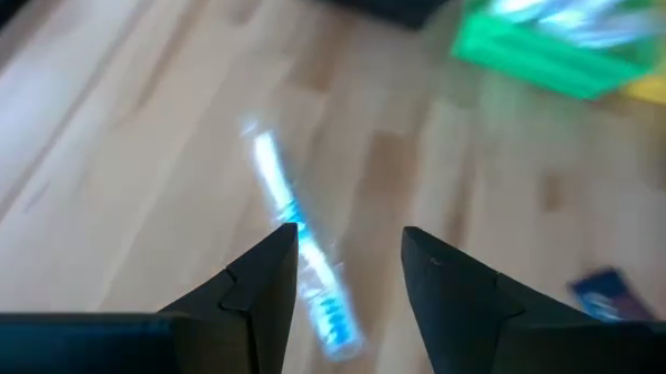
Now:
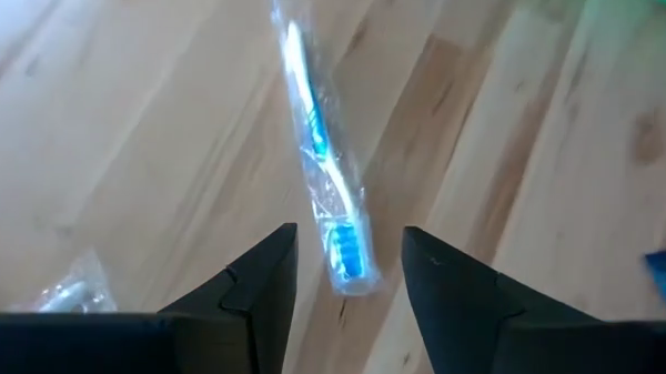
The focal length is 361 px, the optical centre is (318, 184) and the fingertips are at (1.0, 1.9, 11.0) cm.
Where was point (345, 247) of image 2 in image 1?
[331, 317]
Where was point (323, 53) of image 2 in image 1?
[291, 155]
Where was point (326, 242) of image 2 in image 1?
[314, 316]
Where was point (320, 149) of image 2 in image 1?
[301, 233]
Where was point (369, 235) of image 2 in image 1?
[351, 303]
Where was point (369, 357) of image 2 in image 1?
out of view
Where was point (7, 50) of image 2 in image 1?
[14, 183]
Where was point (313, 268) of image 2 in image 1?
[305, 342]
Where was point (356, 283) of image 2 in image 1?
[344, 349]
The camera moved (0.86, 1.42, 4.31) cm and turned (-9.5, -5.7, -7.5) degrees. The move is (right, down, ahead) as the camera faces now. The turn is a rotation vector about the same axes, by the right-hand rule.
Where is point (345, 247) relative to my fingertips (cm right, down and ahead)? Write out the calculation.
Match in image 1: (331, 317)
Lens distortion: small
Corrected for the turn = (331, 317) rotated by (9.5, 5.7, 7.5) degrees = (353, 256)
Shift in y = 256 - 247 = 9 px, too small to triangulate
Depth by eye ≈ 19.0 cm
Right of the camera = (x - centre x) * depth / focal length = (345 - 318) * 19.0 / 361 = 1.4 cm
Down from the camera = (y - centre y) * depth / focal length = (247 - 184) * 19.0 / 361 = 3.3 cm
Offset = (right, down, depth) - fingertips = (1.4, 3.3, 19.0) - (1.0, 1.9, 11.0) = (0.4, 1.4, 8.0) cm
Would closing now pinch that exact spot? no
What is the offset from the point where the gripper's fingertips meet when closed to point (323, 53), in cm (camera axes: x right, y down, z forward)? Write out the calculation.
Match in image 1: (291, 155)
Lens distortion: small
Corrected for the turn = (291, 155) rotated by (9.5, 5.7, 7.5) degrees = (335, 93)
Shift in y = 93 - 53 = 40 px
Pixels from centre = 93 - 184 = -91 px
Depth = (focal length * move down - pixels from centre * move ahead) / shift = (361 * 1.42 - (-91) * 4.31) / 40 = (512.62 - (-392.21)) / 40 = 904.83 / 40 = 22.6 cm
Right of the camera = (x - centre x) * depth / focal length = (323 - 318) * 22.6 / 361 = 0.3 cm
Down from the camera = (y - centre y) * depth / focal length = (53 - 184) * 22.6 / 361 = -8.2 cm
Offset = (right, down, depth) - fingertips = (0.3, -8.2, 22.6) - (1.0, 1.9, 11.0) = (-0.7, -10.1, 11.6) cm
Would closing now pinch that exact spot? no
